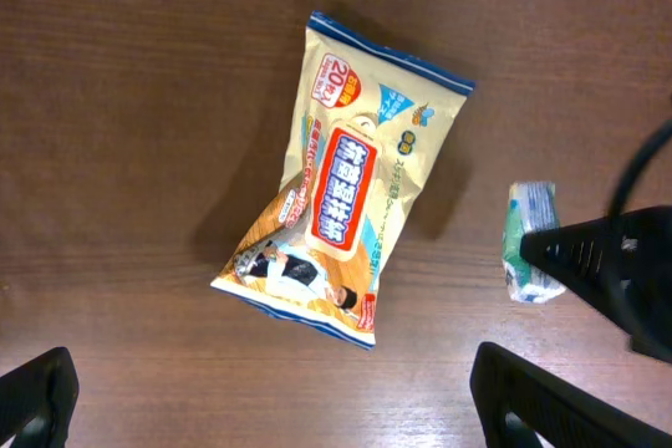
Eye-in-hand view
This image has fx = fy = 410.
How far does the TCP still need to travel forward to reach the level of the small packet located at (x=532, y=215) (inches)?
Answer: 6.7
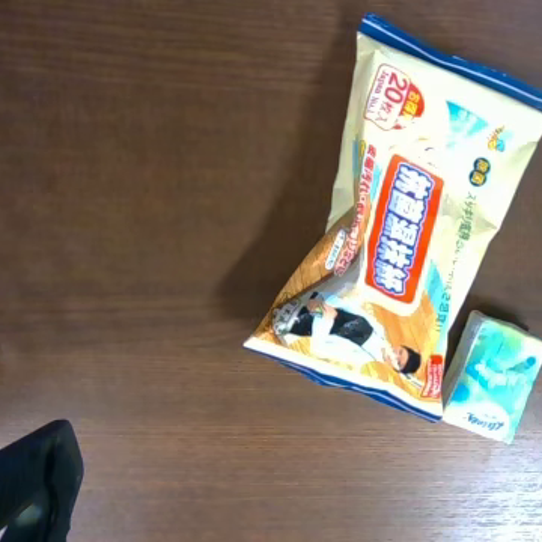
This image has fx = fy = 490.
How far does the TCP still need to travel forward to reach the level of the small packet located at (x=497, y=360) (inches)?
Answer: 7.4
